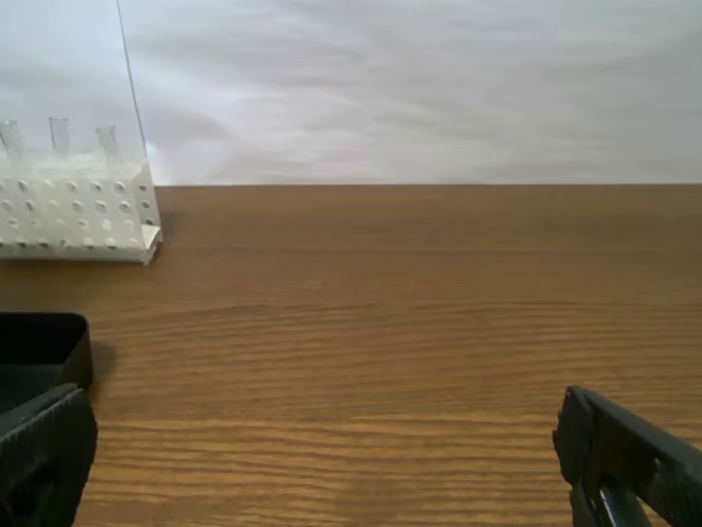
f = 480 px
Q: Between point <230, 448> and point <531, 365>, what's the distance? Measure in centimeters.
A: around 22.2 cm
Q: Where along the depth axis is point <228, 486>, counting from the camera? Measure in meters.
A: around 0.262 m
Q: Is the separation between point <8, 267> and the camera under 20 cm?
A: nope
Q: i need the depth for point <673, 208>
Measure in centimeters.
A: around 60.5 cm
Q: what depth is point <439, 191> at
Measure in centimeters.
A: around 62.7 cm
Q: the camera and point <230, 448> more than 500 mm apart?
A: nope
